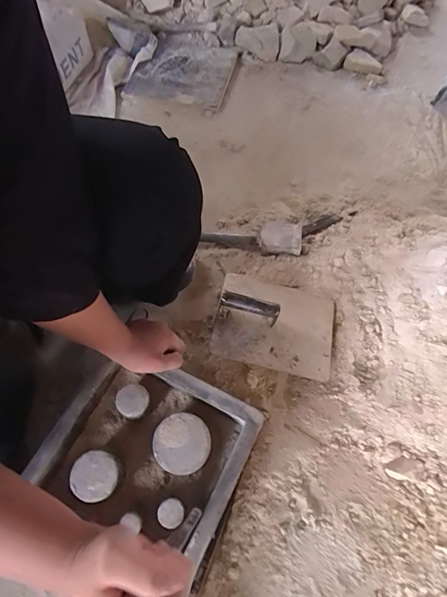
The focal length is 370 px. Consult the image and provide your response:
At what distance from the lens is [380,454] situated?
591mm

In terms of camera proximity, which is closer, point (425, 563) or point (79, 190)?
point (79, 190)

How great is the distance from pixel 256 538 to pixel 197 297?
1.305 ft

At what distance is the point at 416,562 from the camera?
1.748 feet

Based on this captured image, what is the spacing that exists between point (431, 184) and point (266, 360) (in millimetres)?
575

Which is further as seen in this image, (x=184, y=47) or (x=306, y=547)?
(x=184, y=47)

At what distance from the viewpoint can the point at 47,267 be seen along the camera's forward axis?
30.8 cm

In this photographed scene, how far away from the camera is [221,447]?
0.53 meters

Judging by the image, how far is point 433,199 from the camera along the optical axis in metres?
0.83

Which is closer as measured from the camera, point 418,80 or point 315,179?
point 315,179

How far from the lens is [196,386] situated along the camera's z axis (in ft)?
1.68

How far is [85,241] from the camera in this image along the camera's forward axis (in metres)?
0.32

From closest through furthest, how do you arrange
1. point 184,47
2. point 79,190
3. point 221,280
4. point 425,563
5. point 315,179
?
point 79,190, point 425,563, point 221,280, point 315,179, point 184,47

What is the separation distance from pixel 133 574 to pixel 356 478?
46.0cm

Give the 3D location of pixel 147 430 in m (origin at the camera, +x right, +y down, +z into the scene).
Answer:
(-0.110, 0.190, 0.535)

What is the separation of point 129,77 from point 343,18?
1.933 feet

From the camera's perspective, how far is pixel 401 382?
60.9 cm

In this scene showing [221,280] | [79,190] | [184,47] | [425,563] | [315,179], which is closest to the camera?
[79,190]

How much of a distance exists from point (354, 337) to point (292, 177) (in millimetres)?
406

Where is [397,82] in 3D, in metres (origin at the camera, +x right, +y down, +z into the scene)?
(0.449, -0.559, 0.963)

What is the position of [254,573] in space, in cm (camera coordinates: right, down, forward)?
(4.3, 38.7, 52.4)

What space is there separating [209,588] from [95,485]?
22.5cm

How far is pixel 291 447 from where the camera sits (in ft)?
1.87
